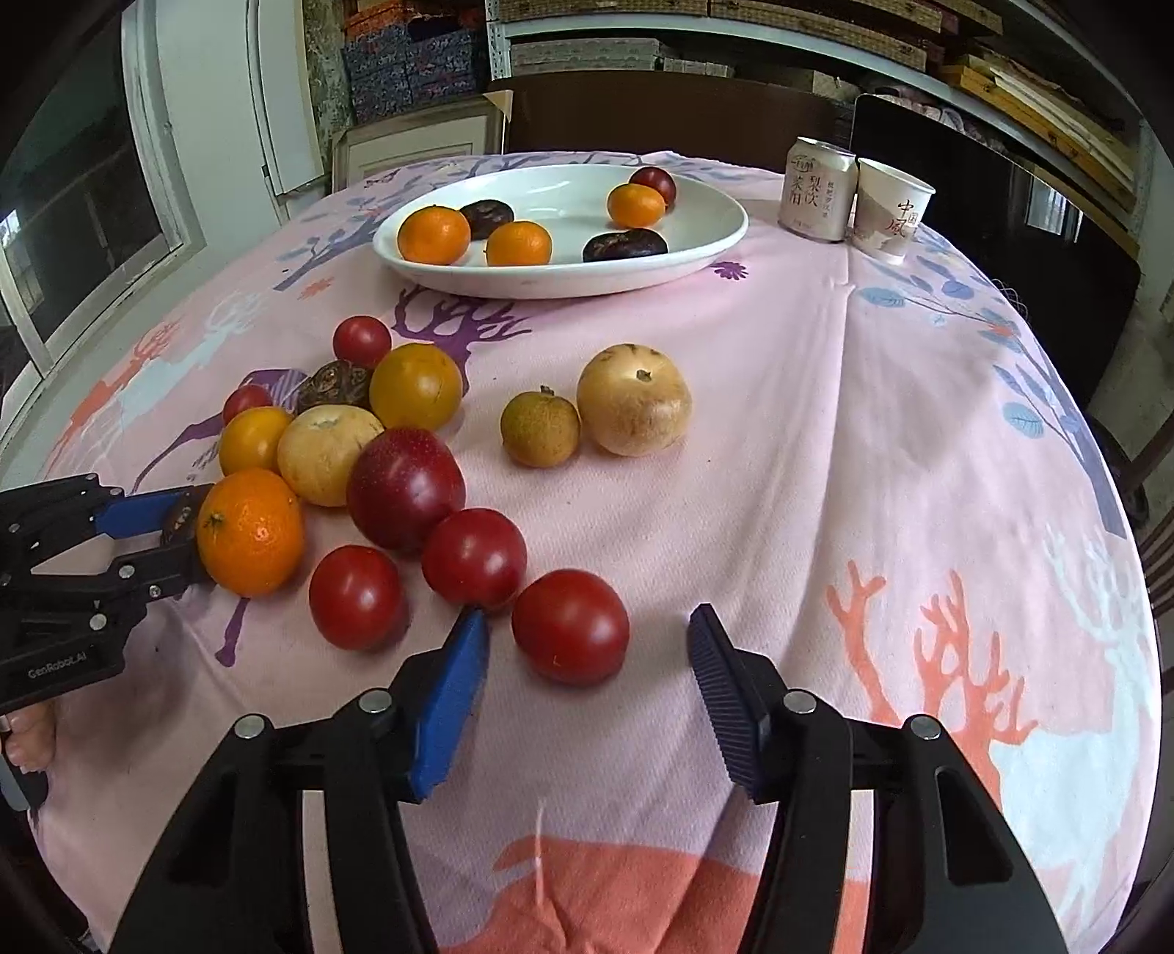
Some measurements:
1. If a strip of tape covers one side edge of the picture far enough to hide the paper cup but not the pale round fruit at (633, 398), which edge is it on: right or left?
Right
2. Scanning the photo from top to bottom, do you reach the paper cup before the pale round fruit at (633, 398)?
Yes
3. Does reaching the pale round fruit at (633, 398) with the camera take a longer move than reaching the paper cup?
No
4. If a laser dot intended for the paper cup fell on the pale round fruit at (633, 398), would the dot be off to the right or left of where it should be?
Left
